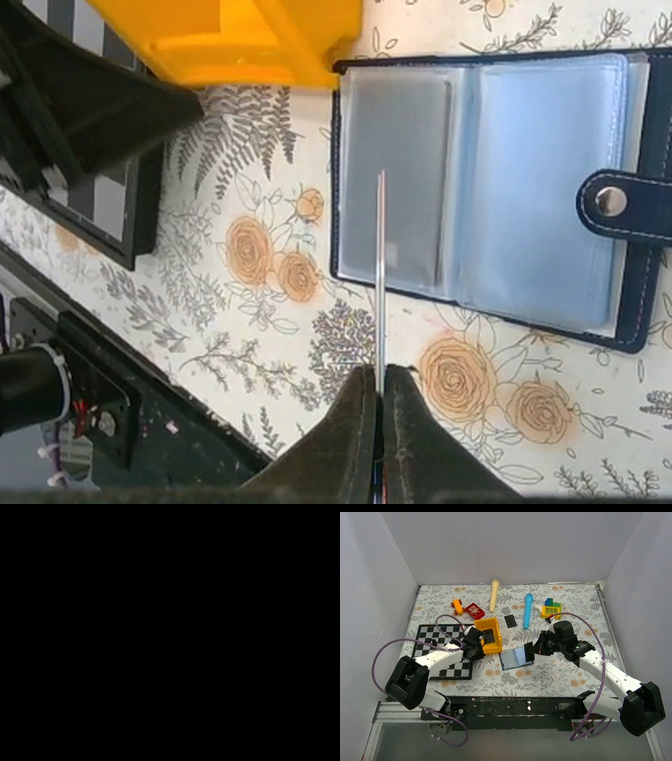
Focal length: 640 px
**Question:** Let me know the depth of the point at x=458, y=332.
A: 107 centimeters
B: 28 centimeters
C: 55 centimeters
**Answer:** B

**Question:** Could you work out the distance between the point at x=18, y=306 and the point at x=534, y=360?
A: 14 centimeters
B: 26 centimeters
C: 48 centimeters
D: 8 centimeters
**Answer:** C

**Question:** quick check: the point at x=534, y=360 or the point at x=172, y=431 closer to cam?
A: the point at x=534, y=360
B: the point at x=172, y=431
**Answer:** A

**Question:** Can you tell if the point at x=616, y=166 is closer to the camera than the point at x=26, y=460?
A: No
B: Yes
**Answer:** B

